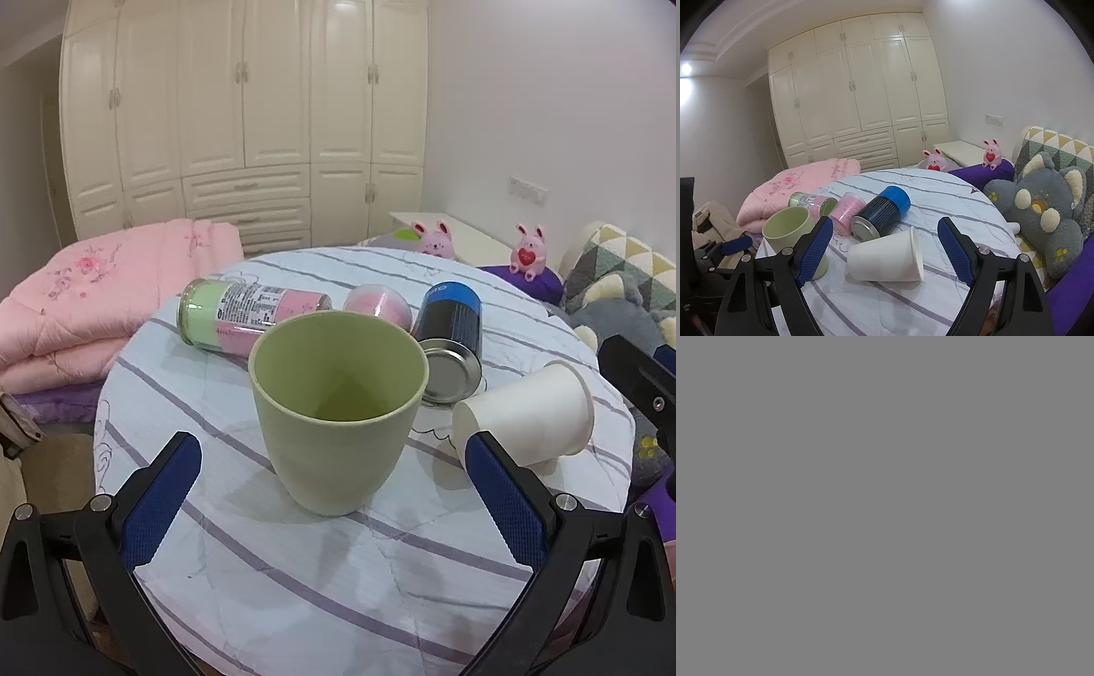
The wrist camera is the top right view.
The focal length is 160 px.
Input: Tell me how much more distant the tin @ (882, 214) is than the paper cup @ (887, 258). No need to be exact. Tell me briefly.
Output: The tin @ (882, 214) is more remote from the camera than the paper cup @ (887, 258) by 9 cm.
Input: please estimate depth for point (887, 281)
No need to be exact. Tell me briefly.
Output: Point (887, 281) is at a depth of 17 cm.
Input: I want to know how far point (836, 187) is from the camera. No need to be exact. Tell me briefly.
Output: In camera coordinates, point (836, 187) has a depth of 50 cm.
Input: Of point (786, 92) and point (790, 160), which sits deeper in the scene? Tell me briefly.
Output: Between point (786, 92) and point (790, 160), the more distant from the lens is point (790, 160).
